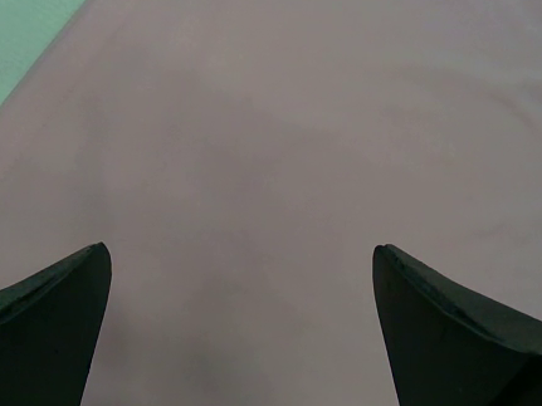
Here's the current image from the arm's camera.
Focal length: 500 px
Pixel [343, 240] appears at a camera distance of 28.7 cm.
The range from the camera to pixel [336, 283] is 28.1 cm.
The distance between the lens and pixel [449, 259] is 31.9 cm.
